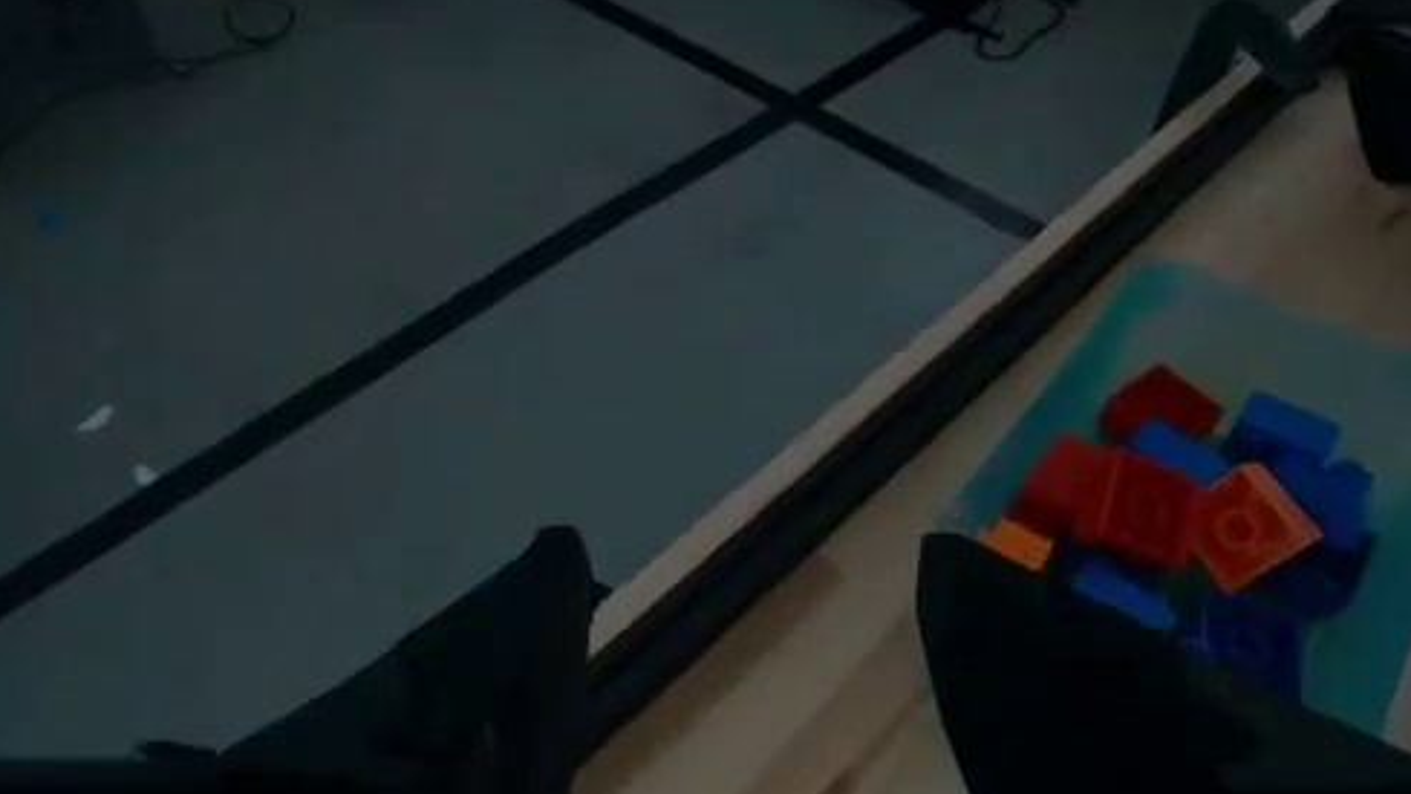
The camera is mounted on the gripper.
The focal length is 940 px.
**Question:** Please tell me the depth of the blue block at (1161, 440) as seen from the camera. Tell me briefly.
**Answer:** Around 34.5 cm.

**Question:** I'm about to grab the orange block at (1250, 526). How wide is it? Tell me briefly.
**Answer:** Best guess: 3.4 cm.

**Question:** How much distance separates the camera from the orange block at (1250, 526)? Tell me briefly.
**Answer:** About 31.0 cm from the camera.

